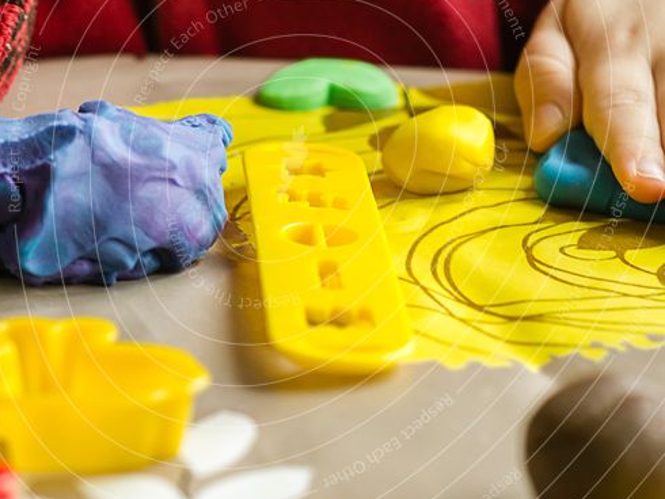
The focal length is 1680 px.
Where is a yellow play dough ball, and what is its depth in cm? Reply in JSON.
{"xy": [440, 151], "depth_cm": 49.9}
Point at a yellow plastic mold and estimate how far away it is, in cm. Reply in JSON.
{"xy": [83, 396], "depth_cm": 40.3}
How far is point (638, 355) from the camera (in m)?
0.434
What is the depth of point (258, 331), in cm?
44.1
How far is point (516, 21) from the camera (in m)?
0.670
